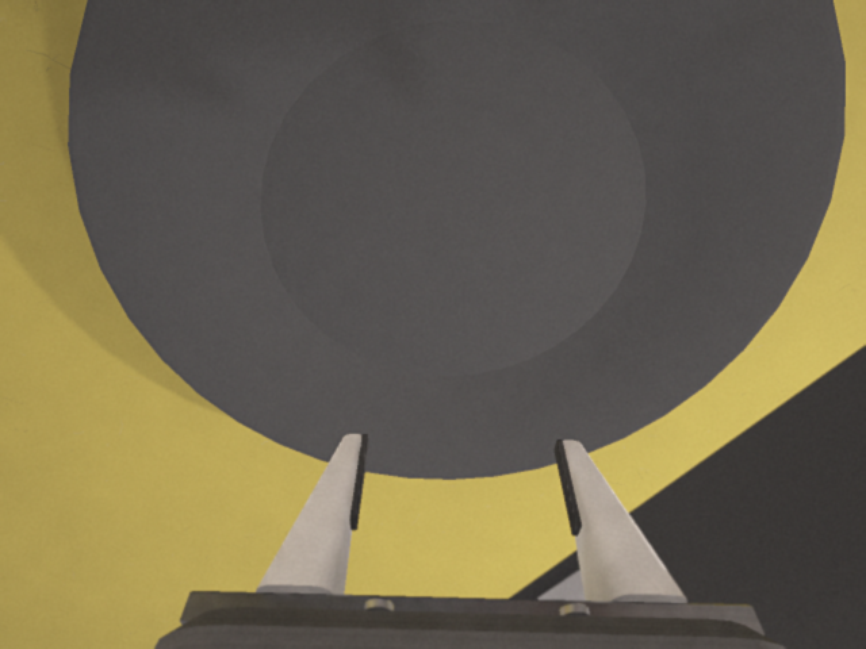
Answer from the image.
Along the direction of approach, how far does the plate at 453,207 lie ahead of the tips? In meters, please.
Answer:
0.096 meters
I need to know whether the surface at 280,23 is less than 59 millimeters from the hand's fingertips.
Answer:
no
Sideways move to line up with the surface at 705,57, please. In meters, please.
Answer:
right 0.076 meters
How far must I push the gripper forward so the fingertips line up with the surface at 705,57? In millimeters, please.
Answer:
91 millimeters
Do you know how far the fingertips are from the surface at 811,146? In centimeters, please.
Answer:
15.0 centimeters
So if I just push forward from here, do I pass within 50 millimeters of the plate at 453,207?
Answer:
yes
